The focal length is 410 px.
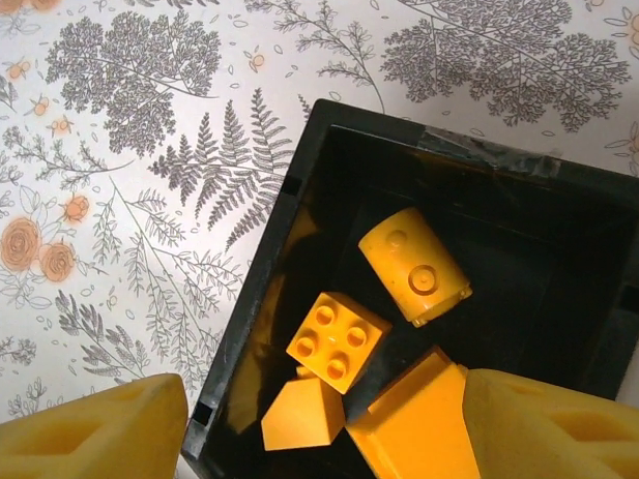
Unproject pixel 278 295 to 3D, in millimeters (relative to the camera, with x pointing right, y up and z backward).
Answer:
(-16, -22, -157)

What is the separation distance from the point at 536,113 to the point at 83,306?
11.61 inches

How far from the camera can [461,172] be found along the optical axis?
0.457ft

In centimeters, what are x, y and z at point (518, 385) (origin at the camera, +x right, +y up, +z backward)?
(4.0, -2.9, -8.1)

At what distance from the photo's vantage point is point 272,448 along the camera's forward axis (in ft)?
0.596

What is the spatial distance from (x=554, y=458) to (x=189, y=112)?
26.4 centimetres

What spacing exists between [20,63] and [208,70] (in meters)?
0.179

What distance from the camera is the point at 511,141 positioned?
20.2 centimetres

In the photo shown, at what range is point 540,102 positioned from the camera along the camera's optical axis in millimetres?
201

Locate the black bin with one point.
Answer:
(257, 300)

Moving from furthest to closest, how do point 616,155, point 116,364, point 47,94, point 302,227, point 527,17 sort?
1. point 47,94
2. point 116,364
3. point 527,17
4. point 616,155
5. point 302,227

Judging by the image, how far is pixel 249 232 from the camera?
0.239 metres

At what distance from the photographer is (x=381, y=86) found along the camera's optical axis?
8.92 inches

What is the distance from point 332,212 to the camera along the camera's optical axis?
0.181 m

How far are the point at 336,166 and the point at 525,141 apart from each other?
10.5cm

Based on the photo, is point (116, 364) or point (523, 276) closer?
point (523, 276)

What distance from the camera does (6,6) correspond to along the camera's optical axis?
33.3 cm

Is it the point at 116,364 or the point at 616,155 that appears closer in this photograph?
the point at 616,155
